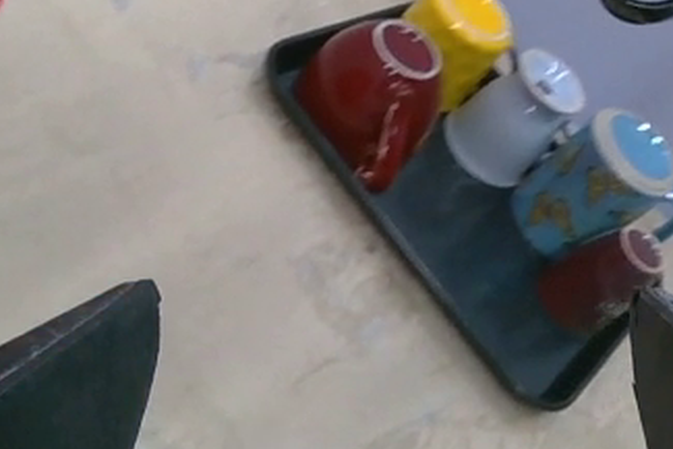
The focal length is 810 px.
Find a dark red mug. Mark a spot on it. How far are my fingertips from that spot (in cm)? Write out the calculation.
Where the fingertips would meet: pixel (390, 301), depth ≈ 14.8 cm
Dark red mug: pixel (369, 90), depth ≈ 58.3 cm
Forward = object depth − fingertip depth = 58.3 − 14.8 = 43.5 cm
Right of the fingertips ≈ -3.9 cm
Down from the fingertips ≈ -8.1 cm
Total distance = √(forward² + right² + down²) = √(43.5² + (-3.9)² + (-8.1)²) = 44.4 cm
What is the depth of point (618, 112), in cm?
64.9
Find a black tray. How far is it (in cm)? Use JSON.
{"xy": [448, 222], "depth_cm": 63.8}
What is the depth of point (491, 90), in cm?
67.5
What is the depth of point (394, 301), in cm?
56.4
